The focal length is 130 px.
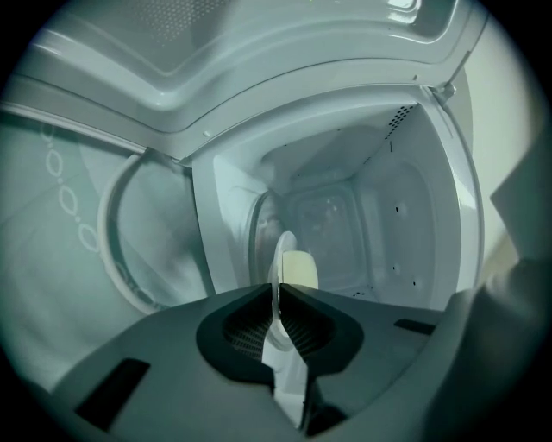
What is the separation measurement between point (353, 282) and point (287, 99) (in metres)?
0.39

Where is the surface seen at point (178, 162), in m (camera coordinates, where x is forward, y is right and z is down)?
(0.098, -0.090, -0.054)

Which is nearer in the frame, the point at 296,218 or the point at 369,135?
the point at 369,135

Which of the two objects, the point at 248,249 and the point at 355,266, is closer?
the point at 248,249

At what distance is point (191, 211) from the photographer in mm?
119

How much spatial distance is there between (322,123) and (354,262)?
0.32 m

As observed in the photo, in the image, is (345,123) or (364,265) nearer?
(345,123)

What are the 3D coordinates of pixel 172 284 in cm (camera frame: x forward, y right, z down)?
(8.6, -8.5, 5.3)

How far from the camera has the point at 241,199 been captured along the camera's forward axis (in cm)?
12.9

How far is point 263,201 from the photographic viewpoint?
17.0cm

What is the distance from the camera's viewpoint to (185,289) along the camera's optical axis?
0.312 feet

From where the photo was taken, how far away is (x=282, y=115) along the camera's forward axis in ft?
0.25

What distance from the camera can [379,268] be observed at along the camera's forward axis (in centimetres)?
22.9

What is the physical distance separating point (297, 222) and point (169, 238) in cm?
28.6

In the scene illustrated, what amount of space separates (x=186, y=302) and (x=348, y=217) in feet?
1.13

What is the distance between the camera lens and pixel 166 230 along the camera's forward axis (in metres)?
0.09

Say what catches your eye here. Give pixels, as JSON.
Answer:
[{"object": "dish", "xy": [299, 268]}]

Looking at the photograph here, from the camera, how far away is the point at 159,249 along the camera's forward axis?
83 millimetres
